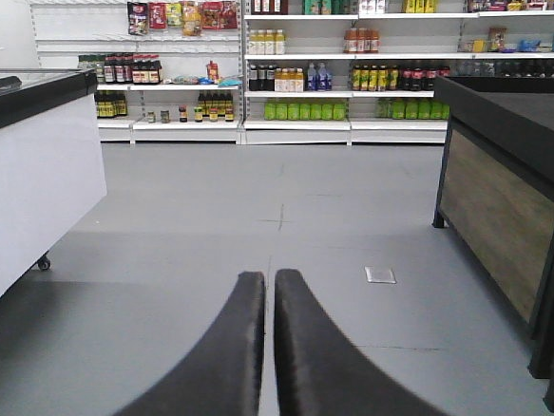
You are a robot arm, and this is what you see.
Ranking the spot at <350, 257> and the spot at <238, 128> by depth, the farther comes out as the spot at <238, 128>.
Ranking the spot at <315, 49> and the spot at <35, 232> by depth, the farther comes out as the spot at <315, 49>.
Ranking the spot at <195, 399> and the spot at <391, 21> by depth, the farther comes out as the spot at <391, 21>.
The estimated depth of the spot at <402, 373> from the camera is five feet.
